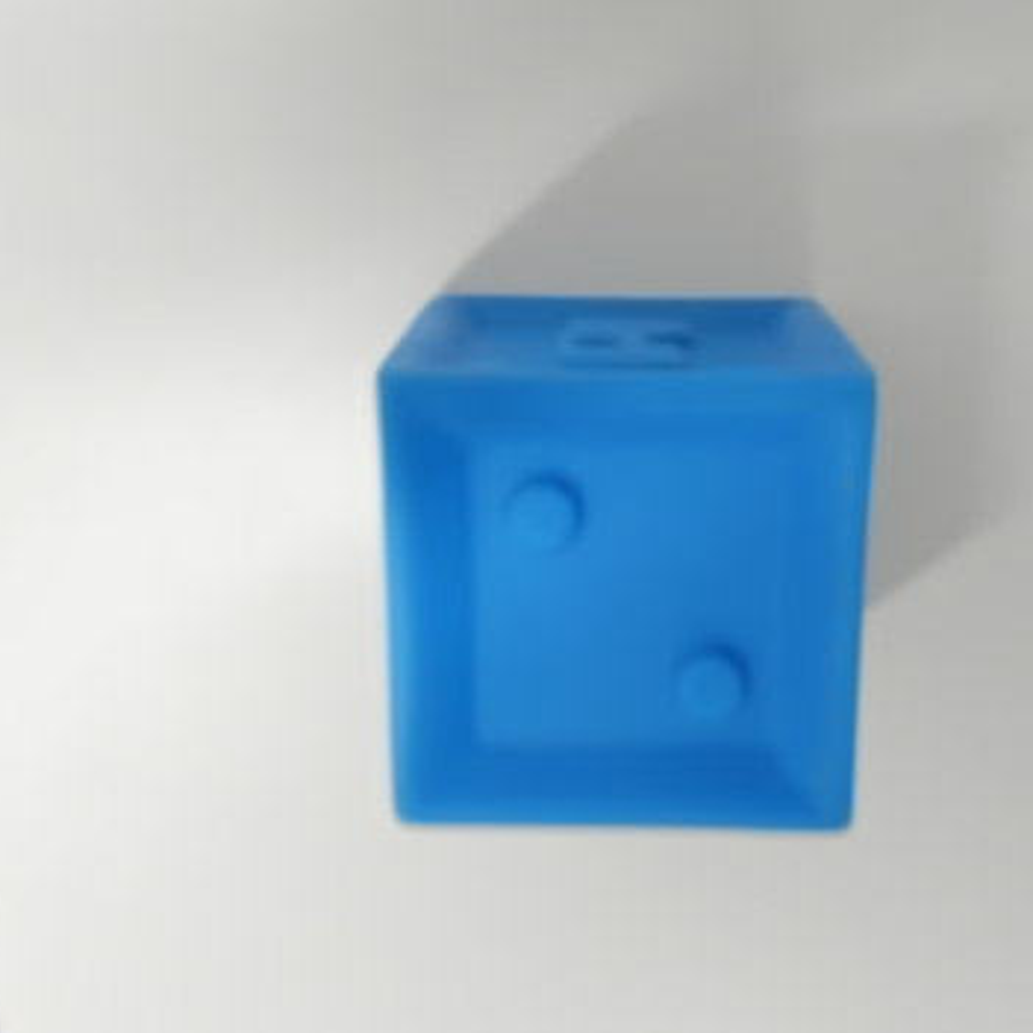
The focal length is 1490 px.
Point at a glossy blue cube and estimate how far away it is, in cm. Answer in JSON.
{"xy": [631, 478], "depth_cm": 16.3}
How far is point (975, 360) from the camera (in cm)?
20.9
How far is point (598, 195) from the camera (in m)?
0.202
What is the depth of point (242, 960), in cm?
23.7
